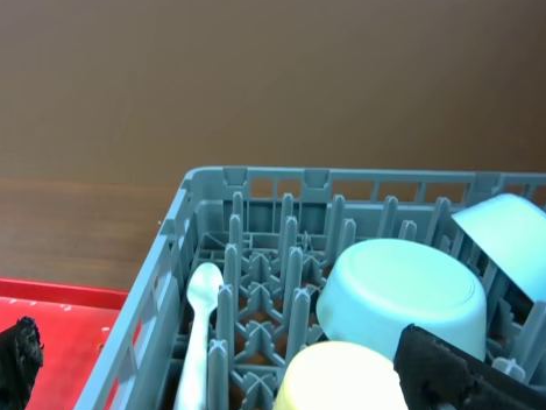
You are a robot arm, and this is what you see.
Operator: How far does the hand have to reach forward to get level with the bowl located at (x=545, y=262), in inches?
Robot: Estimated 6.1 inches.
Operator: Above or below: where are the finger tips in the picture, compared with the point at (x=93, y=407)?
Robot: In the picture, the finger tips are above the point at (x=93, y=407).
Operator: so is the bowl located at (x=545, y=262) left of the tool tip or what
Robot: no
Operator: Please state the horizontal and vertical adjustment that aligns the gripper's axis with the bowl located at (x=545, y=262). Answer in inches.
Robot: The gripper should go 9.1 inches right and 3.0 inches down.
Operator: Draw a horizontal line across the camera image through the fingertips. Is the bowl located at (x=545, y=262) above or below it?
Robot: In the camera image, the bowl located at (x=545, y=262) is above the fingertips.
